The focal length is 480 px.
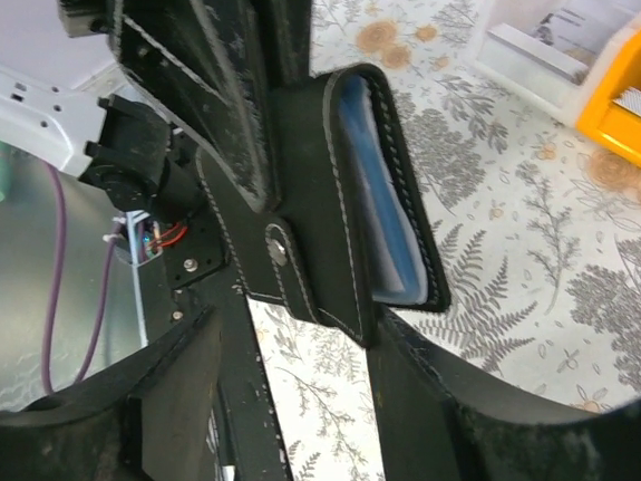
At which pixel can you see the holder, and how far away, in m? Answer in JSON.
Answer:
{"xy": [326, 201], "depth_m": 0.139}

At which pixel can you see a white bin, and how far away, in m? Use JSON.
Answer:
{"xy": [531, 63], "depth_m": 0.402}

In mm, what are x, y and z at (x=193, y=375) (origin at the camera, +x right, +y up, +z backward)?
(-28, -30, -104)

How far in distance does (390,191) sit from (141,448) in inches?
3.56

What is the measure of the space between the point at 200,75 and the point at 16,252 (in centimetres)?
61.7

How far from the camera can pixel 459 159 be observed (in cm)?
44.6

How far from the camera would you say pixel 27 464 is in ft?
0.150

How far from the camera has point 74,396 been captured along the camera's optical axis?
0.074 metres

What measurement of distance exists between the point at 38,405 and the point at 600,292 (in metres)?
0.385

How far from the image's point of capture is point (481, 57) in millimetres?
437

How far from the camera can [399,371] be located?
0.311 feet

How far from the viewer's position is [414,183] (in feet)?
0.438

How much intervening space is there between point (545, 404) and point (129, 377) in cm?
6.8

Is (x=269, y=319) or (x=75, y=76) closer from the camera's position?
(x=269, y=319)

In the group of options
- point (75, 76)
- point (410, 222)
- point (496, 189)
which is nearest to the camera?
point (410, 222)

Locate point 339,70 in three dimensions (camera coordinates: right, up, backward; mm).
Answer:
(5, 43, -123)

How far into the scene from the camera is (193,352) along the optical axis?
0.104 meters

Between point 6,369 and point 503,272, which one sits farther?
point 6,369

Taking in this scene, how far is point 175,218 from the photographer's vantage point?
52.2cm
